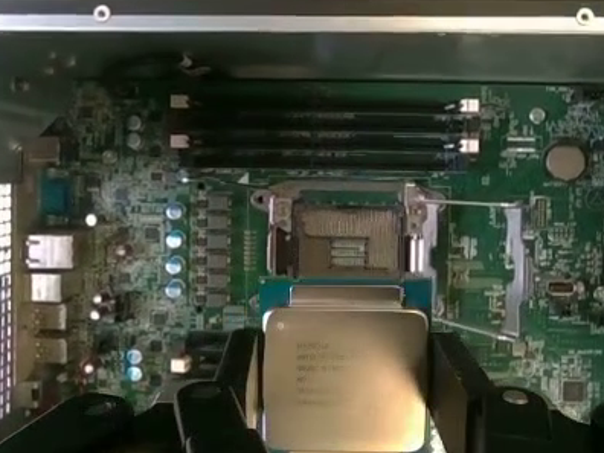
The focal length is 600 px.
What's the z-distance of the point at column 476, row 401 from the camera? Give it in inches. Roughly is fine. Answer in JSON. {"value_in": 4}
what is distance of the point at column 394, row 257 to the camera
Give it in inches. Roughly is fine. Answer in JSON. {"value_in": 13}
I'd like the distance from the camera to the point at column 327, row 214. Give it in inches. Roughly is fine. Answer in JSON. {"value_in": 13}
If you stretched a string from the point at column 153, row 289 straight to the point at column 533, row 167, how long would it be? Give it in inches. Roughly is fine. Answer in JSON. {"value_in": 8}
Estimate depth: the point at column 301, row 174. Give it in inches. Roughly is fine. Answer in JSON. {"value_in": 13}
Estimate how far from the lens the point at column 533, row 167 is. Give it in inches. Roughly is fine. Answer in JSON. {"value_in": 13}
